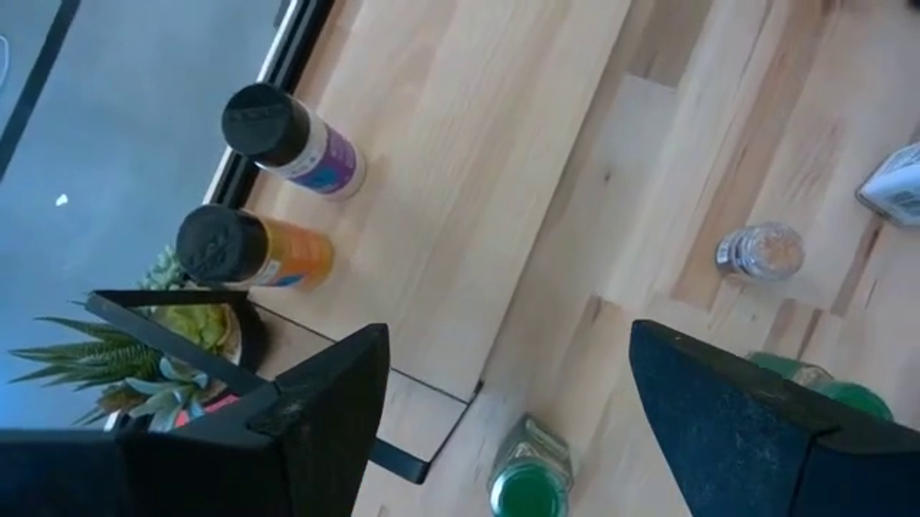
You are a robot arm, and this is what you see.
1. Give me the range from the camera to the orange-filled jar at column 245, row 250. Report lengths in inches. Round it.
About 10 inches.
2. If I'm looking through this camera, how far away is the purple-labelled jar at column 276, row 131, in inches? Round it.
That's 10 inches.
